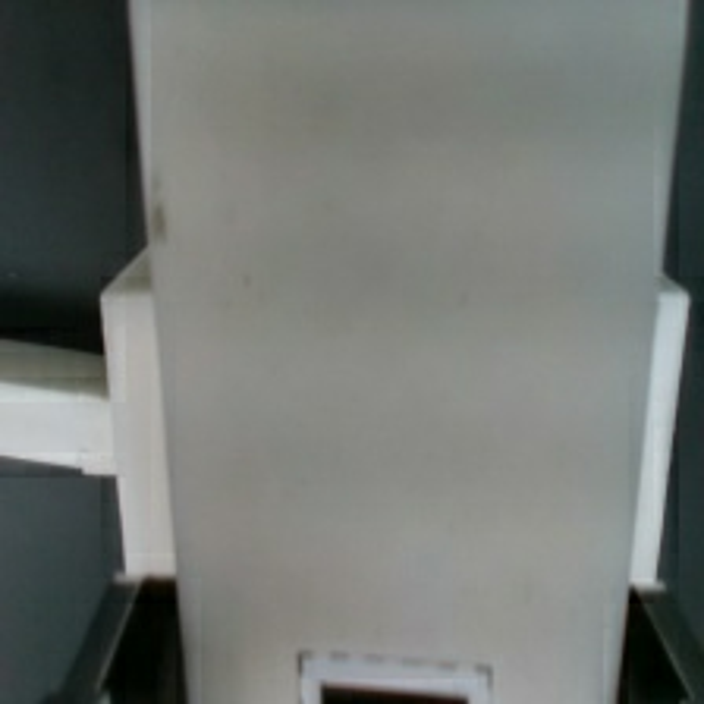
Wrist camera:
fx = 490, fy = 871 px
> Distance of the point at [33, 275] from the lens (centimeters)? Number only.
24
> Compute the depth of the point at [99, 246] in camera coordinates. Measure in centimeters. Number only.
24
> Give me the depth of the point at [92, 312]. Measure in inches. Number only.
10
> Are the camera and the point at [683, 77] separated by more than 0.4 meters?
No.
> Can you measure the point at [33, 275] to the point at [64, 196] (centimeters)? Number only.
3
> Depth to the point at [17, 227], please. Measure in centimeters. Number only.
24
